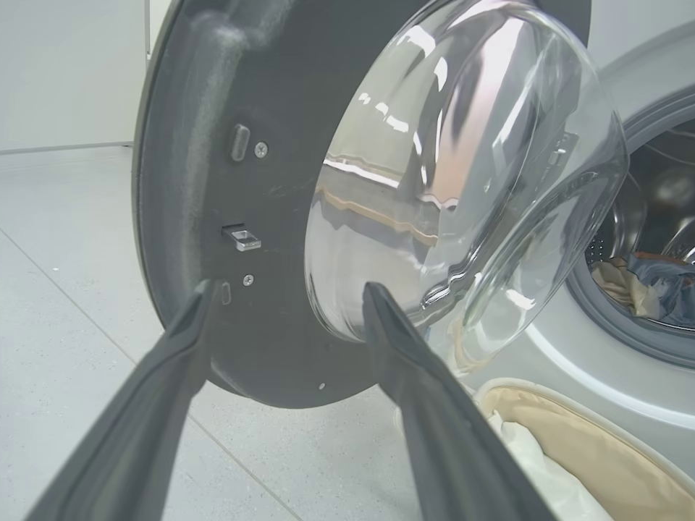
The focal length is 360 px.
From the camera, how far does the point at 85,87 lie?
4.666 feet

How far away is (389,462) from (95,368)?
0.569 meters

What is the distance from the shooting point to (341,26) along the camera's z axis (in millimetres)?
165

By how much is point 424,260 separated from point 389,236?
34 mm

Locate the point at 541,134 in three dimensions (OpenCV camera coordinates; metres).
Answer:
(0.129, -0.084, 0.251)

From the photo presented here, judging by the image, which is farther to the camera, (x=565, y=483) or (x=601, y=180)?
(x=565, y=483)

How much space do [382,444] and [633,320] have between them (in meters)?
0.435

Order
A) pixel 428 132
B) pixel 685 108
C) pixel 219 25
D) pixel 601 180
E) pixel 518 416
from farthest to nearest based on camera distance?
pixel 518 416 > pixel 685 108 > pixel 601 180 > pixel 428 132 > pixel 219 25

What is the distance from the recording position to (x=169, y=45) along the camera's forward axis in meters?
0.133

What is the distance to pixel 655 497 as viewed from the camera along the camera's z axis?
50.0cm

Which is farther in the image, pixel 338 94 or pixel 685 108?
pixel 685 108

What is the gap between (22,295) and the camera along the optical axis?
741 millimetres

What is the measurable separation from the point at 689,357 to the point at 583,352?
0.116 metres

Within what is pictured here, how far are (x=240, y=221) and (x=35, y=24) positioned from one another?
1.766 m

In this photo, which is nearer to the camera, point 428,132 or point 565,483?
point 428,132

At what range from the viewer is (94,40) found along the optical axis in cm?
136.5

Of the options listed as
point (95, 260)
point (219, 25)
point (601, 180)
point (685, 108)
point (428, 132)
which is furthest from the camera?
point (95, 260)

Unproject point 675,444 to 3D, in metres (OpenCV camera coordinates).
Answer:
(0.434, 0.244, 0.509)

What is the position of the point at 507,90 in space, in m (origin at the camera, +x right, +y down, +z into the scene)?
(0.096, -0.103, 0.224)

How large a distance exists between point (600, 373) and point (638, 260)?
186 millimetres

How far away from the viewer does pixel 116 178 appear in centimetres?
144.6

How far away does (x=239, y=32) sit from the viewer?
138 mm

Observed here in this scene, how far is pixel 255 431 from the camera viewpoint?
60.5 centimetres
